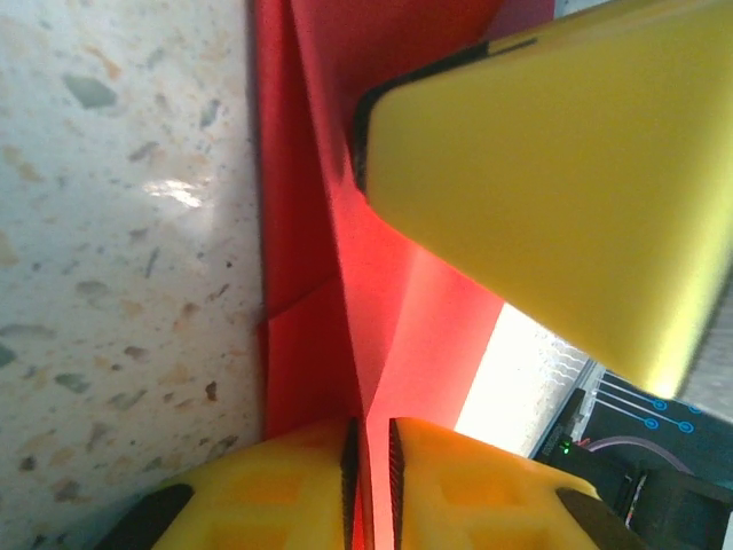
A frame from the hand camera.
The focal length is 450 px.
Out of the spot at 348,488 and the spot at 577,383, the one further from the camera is the spot at 577,383.
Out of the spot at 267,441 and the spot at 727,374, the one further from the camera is the spot at 267,441.
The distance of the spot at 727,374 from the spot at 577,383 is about 48.9 centimeters.
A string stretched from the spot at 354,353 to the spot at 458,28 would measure 6.4 centimeters.
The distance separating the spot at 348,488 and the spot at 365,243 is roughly 4.2 centimeters.
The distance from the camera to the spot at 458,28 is 8.1 centimeters.
